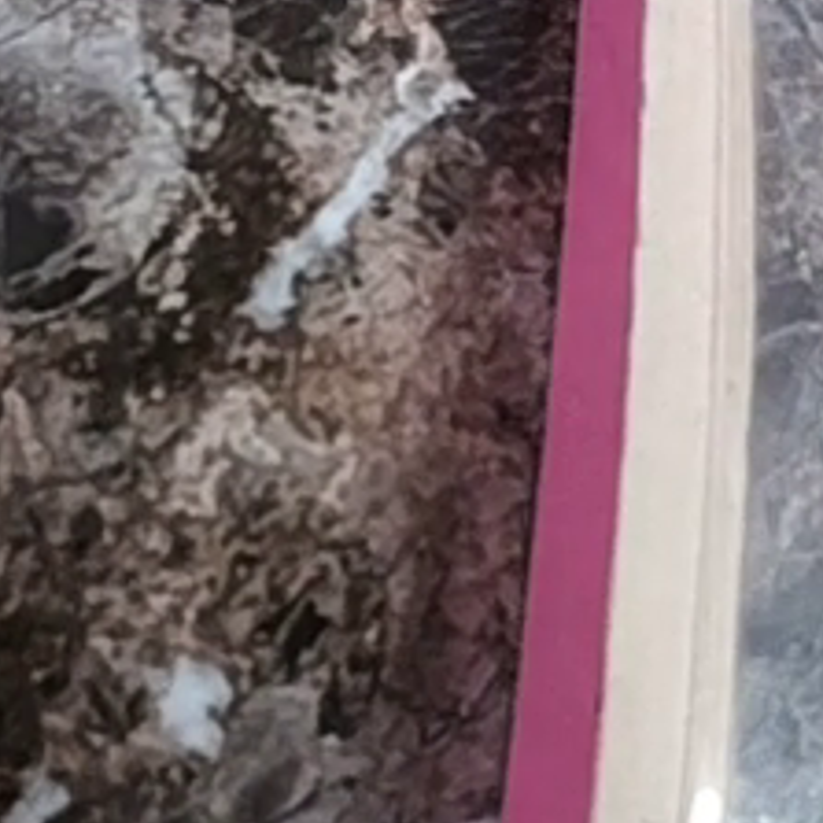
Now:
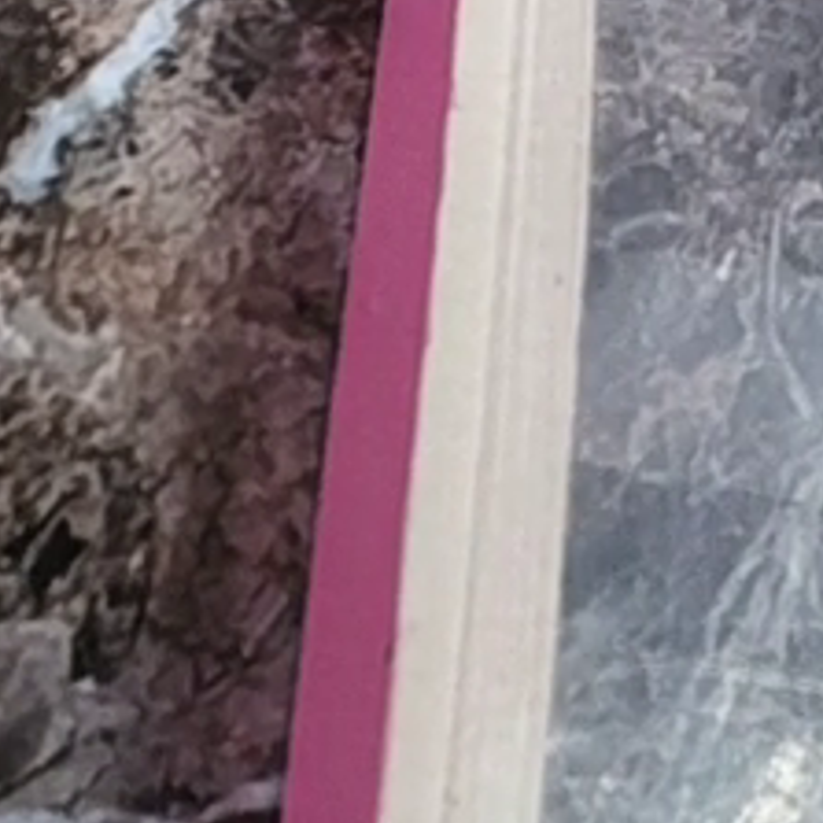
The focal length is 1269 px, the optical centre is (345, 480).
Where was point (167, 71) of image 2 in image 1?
[382, 212]
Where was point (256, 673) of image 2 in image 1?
[471, 729]
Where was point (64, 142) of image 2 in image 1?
[298, 276]
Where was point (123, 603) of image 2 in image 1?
[360, 671]
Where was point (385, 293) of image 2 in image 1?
[576, 405]
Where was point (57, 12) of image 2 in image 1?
[284, 161]
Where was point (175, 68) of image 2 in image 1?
[388, 209]
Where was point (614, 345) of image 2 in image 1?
[767, 441]
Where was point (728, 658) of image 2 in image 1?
out of view
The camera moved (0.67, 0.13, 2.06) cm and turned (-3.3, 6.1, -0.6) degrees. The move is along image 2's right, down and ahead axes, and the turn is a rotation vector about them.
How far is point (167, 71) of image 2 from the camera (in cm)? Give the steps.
Match in image 1: (382, 212)
Lens distortion: too large to triangulate
Depth by eye ≈ 11.7 cm
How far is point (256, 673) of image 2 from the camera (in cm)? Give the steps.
Match in image 1: (471, 729)
Lens distortion: small
Corrected for the turn = (471, 729) rotated by (3.3, -6.1, 0.6) degrees = (333, 653)
Shift in x = 333 - 256 = 77 px
Pixels from centre = 333 - 345 = -12 px
Depth = (focal length × move right - pixels from centre × move ahead) / shift = (1269 × 0.67 - (-12) × 2.06) / 77 = (850.23 - (-24.72)) / 77 = 874.95 / 77 = 11.4 cm
